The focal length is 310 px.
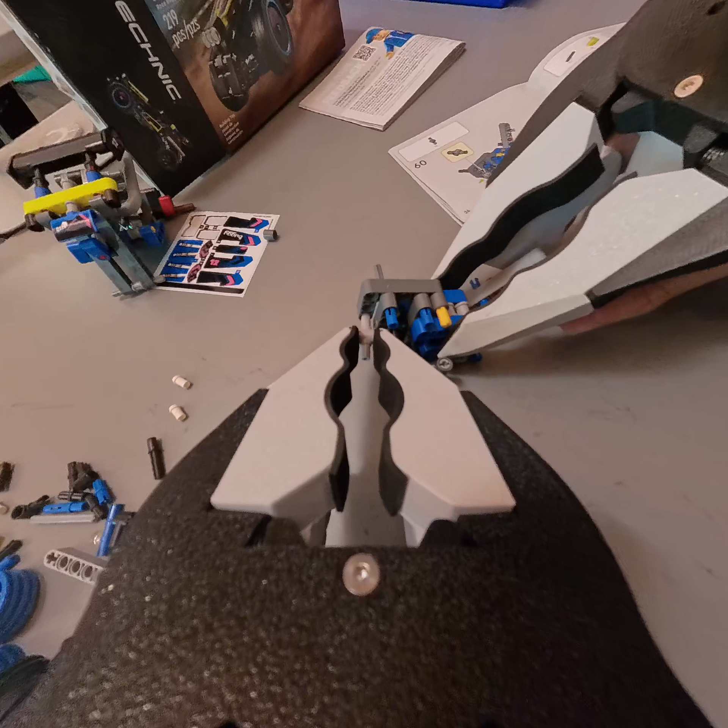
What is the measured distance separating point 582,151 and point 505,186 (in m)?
0.028

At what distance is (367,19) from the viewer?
356 mm

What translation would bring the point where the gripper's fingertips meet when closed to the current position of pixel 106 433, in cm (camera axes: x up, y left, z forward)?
(-5.7, 15.7, 3.3)

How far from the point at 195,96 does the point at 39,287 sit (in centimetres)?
20.0

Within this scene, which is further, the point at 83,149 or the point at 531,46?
the point at 531,46

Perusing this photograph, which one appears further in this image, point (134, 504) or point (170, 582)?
point (134, 504)

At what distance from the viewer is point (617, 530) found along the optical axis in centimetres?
12.7

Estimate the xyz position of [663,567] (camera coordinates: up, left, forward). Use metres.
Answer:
(-0.080, -0.117, 0.120)

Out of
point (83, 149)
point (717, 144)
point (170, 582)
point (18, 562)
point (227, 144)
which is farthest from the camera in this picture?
point (227, 144)

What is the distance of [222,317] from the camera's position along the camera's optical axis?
0.684 ft

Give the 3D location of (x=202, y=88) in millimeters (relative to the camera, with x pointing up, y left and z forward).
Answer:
(218, 127, 241)

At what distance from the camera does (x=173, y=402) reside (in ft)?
0.615

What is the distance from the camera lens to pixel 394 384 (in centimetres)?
9.9

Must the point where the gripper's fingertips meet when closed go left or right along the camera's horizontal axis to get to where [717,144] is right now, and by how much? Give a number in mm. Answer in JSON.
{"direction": "right", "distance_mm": 104}

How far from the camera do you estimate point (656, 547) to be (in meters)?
0.122

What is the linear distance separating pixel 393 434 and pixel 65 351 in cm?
26.2

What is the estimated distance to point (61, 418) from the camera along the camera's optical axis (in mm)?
196

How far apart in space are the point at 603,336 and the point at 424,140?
0.204 m

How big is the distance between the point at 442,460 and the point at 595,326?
0.115m

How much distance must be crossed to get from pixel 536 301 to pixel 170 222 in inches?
11.45

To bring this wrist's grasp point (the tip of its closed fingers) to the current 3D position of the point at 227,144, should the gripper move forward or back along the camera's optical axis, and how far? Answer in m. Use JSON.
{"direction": "forward", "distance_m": 0.124}

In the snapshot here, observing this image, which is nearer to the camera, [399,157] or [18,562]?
[18,562]

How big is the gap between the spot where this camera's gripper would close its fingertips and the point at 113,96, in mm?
245

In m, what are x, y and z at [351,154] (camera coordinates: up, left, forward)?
(0.178, 0.011, 0.259)

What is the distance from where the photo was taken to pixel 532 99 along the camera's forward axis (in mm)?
247

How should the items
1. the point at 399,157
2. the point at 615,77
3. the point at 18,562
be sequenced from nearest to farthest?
the point at 615,77, the point at 18,562, the point at 399,157

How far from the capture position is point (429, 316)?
0.461 feet
